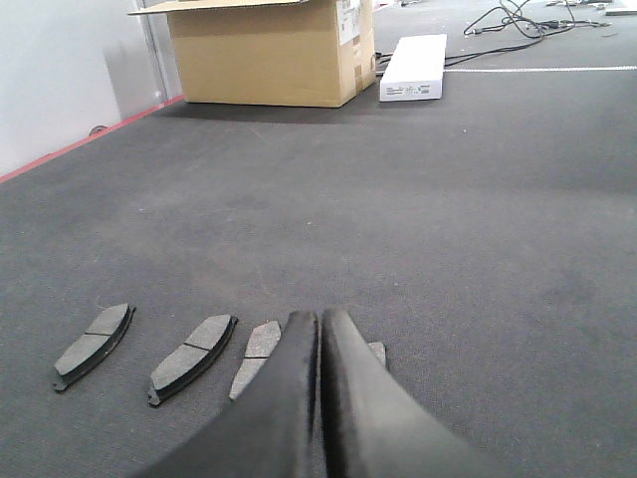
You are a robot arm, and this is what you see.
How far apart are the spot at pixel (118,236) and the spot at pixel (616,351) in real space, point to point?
about 60.0 centimetres
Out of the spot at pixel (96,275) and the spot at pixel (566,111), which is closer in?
the spot at pixel (96,275)
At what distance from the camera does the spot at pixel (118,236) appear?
about 69.2 centimetres
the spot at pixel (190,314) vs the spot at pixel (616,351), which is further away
the spot at pixel (190,314)
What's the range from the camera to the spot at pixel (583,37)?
about 152.2 centimetres
